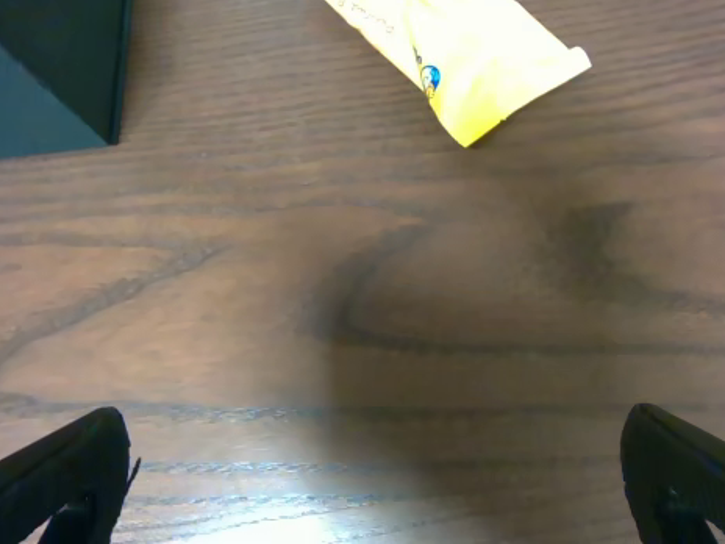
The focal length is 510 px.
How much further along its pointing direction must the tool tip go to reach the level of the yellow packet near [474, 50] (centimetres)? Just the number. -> 13.1
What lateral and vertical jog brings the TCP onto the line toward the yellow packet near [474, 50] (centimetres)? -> right by 3.9 / up by 6.4
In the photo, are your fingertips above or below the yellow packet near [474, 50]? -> below
